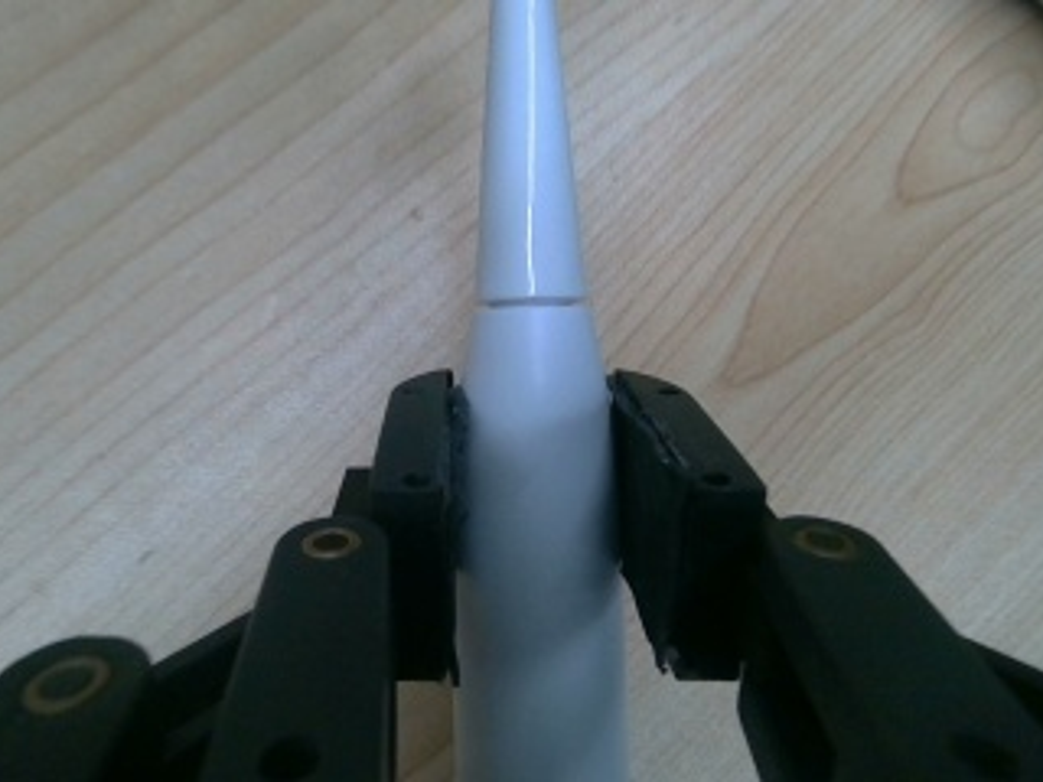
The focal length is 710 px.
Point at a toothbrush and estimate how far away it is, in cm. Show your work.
Location: (539, 698)
Edges: (464, 390), (604, 390)
Span in pixels = 604 − 464 = 140 px
Physical span ≈ 1.8 cm
Distance = focal length × physical span ÷ span in pixels = 710 × 1.8 ÷ 140 = 9.1 cm
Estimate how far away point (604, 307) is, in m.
0.138
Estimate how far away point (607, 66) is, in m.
0.144
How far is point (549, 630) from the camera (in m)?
0.086
